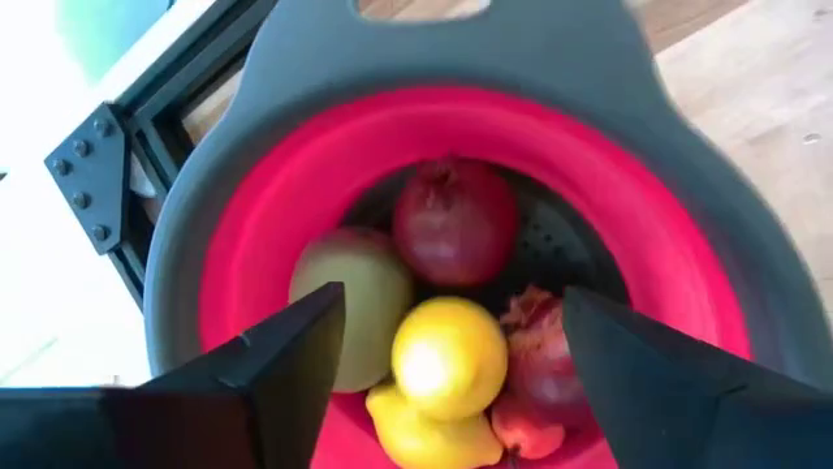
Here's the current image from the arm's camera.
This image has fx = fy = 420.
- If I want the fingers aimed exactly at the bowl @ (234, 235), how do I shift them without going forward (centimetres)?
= left by 7.9, up by 0.3
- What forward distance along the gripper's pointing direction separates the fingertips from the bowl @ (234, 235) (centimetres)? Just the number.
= 5.1
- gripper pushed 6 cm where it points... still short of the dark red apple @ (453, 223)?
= no
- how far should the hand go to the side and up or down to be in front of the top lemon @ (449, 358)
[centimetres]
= left by 0.0, down by 3.0
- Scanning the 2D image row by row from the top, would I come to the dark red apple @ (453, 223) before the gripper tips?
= yes
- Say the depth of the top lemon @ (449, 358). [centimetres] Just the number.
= 13.9
